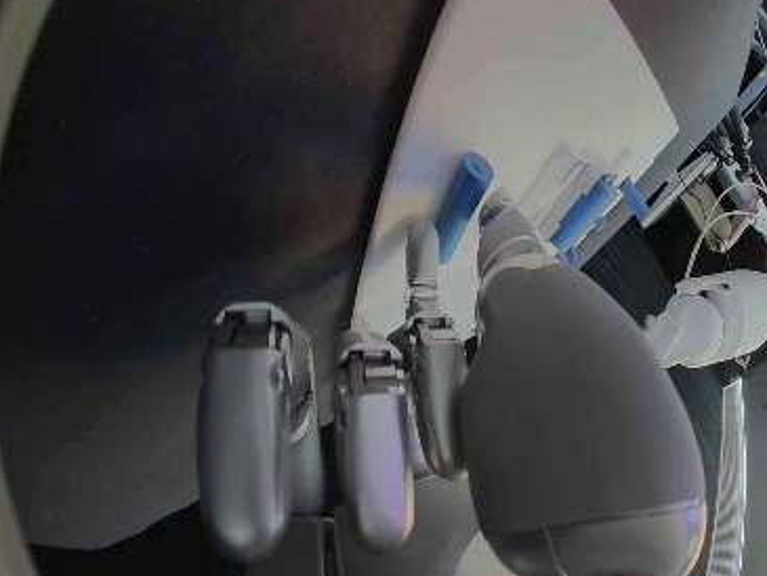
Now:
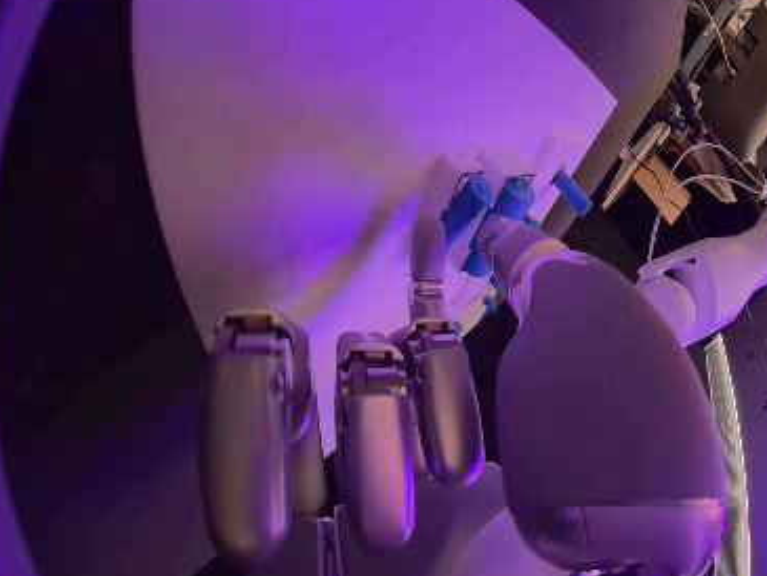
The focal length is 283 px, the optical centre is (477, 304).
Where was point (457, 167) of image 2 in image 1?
[576, 153]
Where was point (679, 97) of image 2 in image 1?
[731, 133]
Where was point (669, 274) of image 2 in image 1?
[703, 294]
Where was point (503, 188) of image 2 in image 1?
[599, 179]
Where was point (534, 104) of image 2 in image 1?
[626, 119]
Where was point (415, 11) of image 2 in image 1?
[588, 39]
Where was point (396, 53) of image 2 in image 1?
[570, 63]
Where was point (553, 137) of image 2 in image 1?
[630, 148]
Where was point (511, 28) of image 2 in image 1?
[630, 62]
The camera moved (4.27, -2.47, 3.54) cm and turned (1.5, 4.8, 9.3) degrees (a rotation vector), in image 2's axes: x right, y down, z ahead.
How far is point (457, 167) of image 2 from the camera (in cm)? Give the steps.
Match in image 1: (576, 153)
Lens distortion: too large to triangulate
Estimated depth ≈ 12.3 cm
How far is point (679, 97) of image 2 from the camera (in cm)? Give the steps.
Match in image 1: (731, 133)
Lens distortion: too large to triangulate
Estimated depth ≈ 56.9 cm
